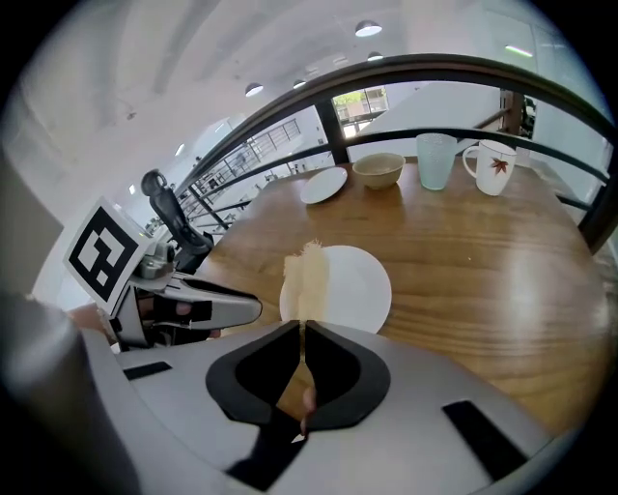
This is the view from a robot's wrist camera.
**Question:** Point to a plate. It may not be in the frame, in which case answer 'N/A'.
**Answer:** x=352, y=285

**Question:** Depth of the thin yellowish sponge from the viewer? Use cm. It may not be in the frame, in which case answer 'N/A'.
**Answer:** Approx. 11.9 cm.

